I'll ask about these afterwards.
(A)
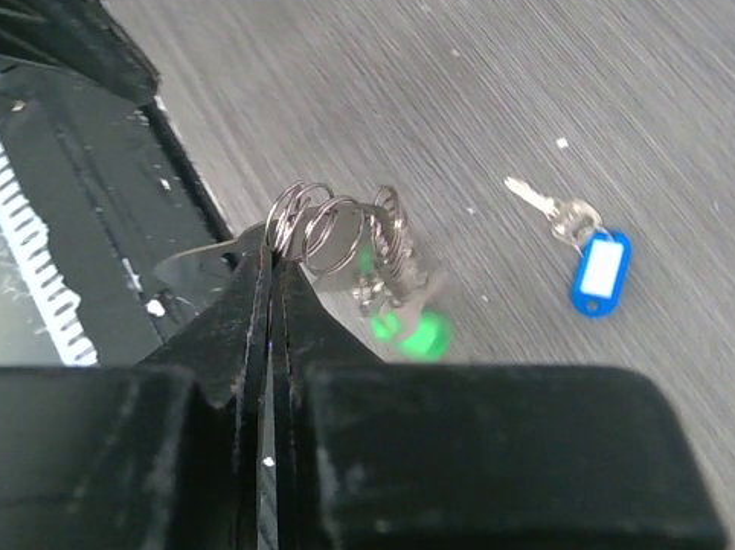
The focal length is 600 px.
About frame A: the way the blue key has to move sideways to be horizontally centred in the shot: left.
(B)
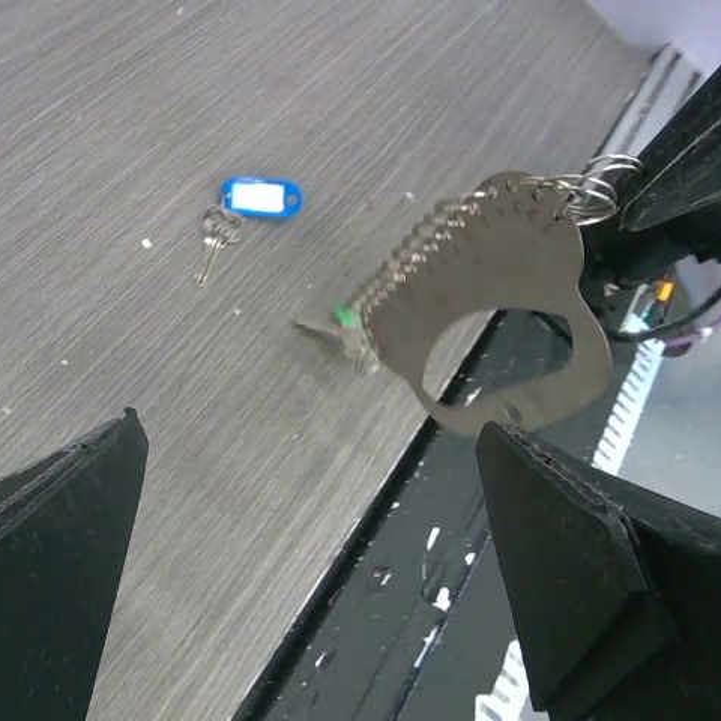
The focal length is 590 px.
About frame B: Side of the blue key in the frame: left.
